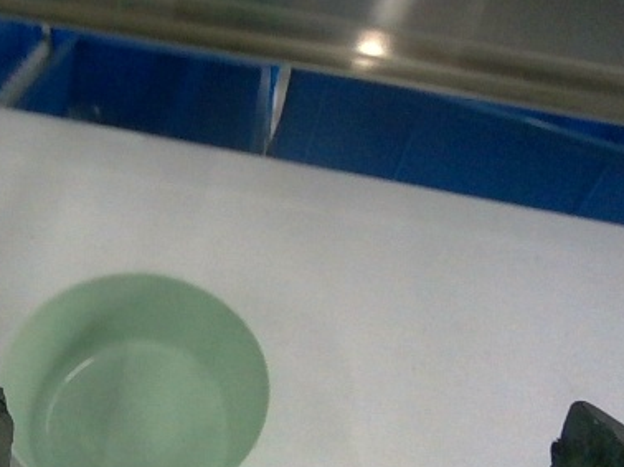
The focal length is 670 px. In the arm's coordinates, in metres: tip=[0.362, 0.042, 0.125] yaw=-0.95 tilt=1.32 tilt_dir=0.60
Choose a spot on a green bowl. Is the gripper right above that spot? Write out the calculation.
Green bowl: pixel (137, 391)
Where the gripper would land: below the picture
Offset right in the picture ~ -0.038 m
Offset up in the picture ~ 0.141 m
Picture right, in the arm's axes = (cos(yaw), sin(yaw)) = (cos(-0.95), sin(-0.95)) = (0.582, -0.813)
Picture up, in the arm's axes = (-sin(yaw), cos(yaw)) = (0.813, 0.582)
Move = offset right * picture right + offset up * picture up = -0.038 * (0.582, -0.813) + 0.141 * (0.813, 0.582) = (0.093, 0.113) m
Target = tip + move = (0.362, 0.042) + (0.093, 0.113) = (0.455, 0.155) m
Length of the move = sqrt(0.093**2 + 0.113**2) = 0.146 m
Lined up (within 0.02 m)? 0.146 >= 0.02, so no
